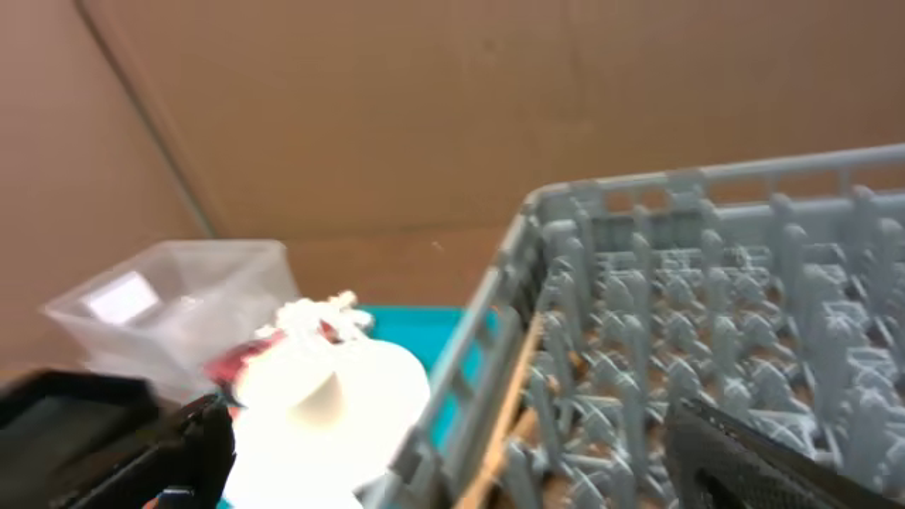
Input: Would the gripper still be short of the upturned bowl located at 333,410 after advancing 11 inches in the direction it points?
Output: no
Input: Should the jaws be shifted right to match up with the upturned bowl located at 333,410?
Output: no
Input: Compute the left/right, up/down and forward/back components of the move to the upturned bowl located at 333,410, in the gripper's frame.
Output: left 3.6 inches; down 7.5 inches; forward 7.9 inches
